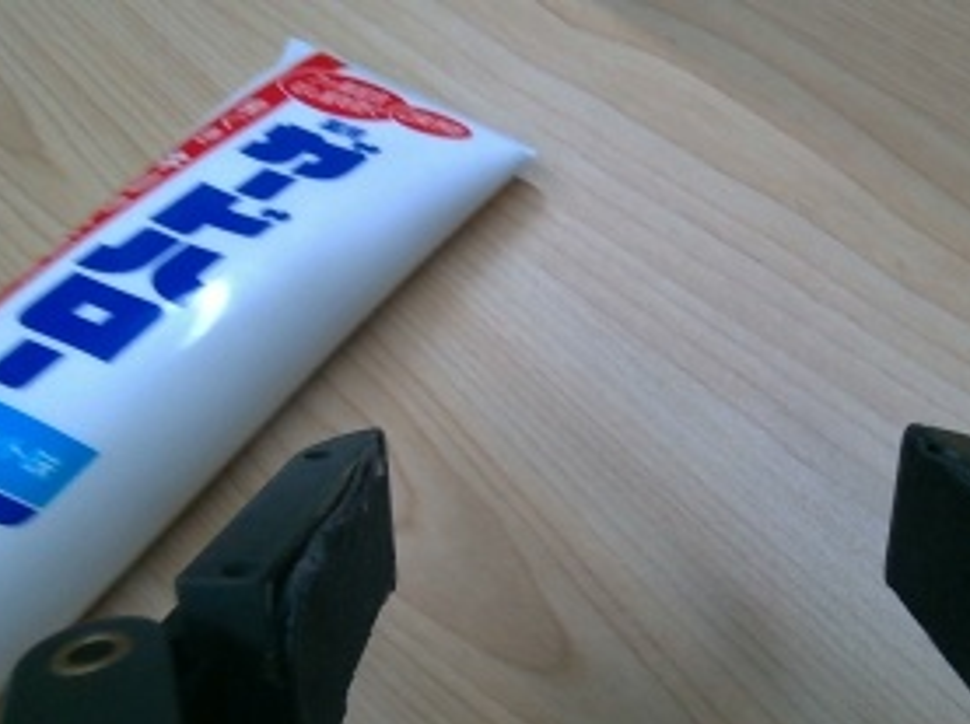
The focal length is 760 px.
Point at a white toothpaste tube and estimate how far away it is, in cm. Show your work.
Pixel: (33, 449)
Endpoints: (3, 294), (194, 489)
Apparent size = √((194 − 3)² + (489 − 294)²) = 273 px
Physical size ≈ 4.0 cm
Depth = focal length × physical size / apparent size = 760 × 4.0 / 273 = 11.1 cm
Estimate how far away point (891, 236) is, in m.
0.158
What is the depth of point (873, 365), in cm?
14.7
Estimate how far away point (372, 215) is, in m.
0.134
